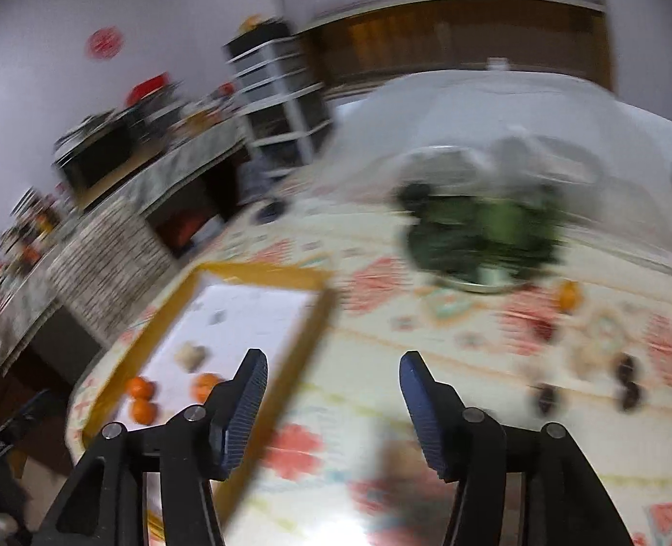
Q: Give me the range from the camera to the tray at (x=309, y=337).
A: Approximately 28.9 centimetres.
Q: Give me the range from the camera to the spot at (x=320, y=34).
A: Approximately 125.8 centimetres.
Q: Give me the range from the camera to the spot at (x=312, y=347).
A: Approximately 29.4 centimetres.
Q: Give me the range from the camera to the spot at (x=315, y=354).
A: Approximately 29.6 centimetres.
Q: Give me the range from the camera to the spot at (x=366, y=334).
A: Approximately 29.9 centimetres.
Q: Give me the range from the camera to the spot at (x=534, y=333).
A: Approximately 23.8 centimetres.
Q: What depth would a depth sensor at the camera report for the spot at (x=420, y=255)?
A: Approximately 29.0 centimetres.
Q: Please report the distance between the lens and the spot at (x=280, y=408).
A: Approximately 24.7 centimetres.
